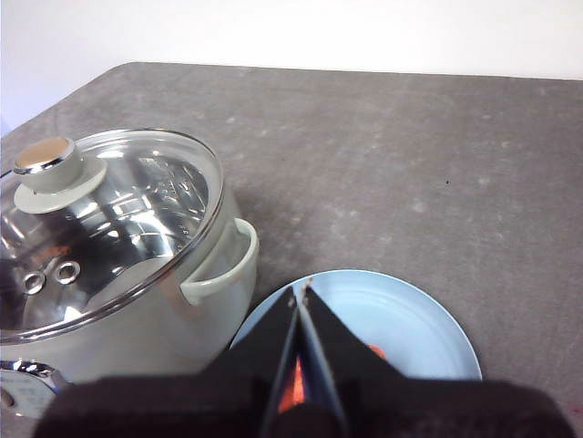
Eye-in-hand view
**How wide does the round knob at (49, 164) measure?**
~44 mm

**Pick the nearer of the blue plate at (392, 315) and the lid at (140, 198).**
the blue plate

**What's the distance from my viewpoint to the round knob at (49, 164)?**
~293 mm

